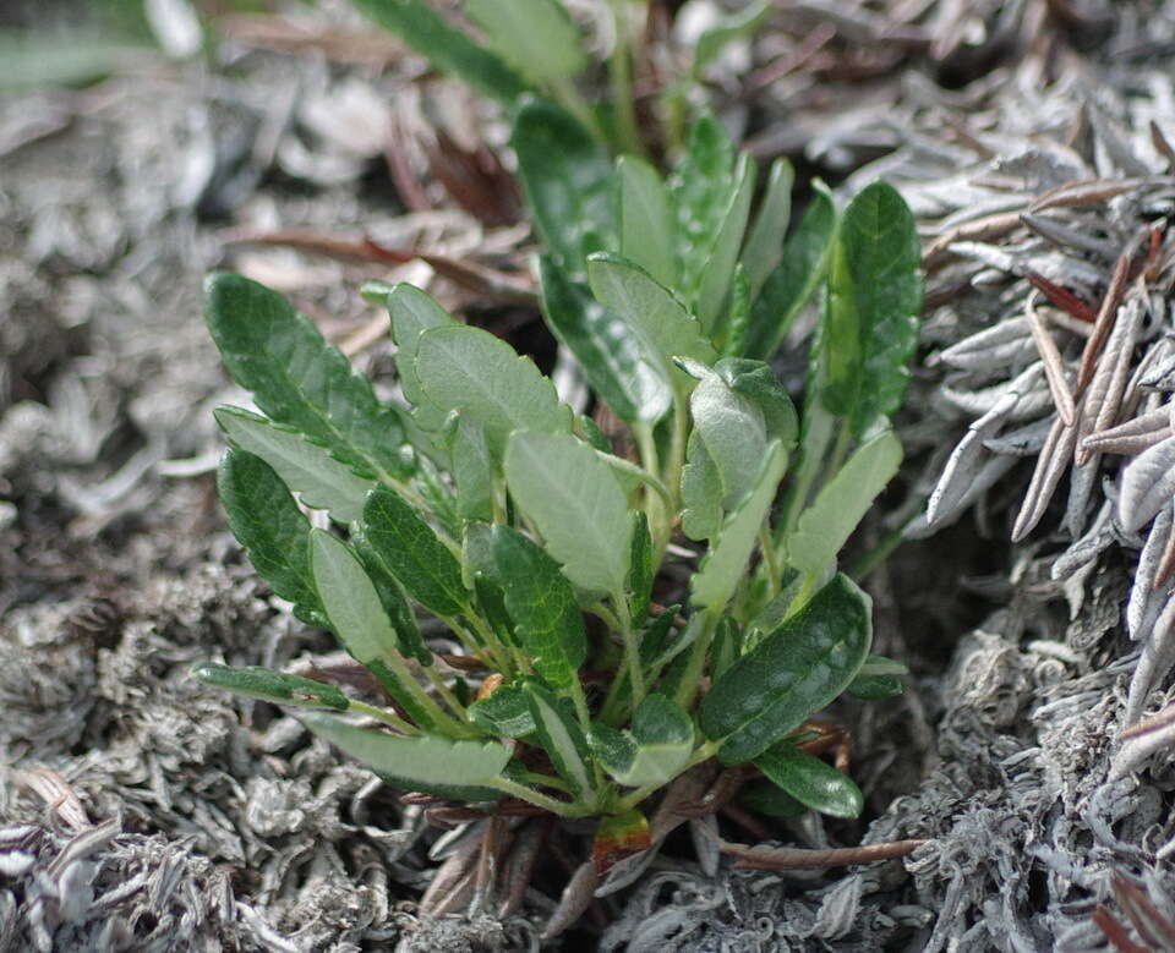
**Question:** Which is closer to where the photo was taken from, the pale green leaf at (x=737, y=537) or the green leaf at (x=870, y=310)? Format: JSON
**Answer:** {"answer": "pale green leaf"}

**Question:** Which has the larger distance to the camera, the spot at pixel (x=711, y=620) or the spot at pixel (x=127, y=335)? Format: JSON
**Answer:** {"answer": "spot at pixel (x=127, y=335)"}

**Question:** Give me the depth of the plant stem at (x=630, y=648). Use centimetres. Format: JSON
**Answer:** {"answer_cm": 15.0}

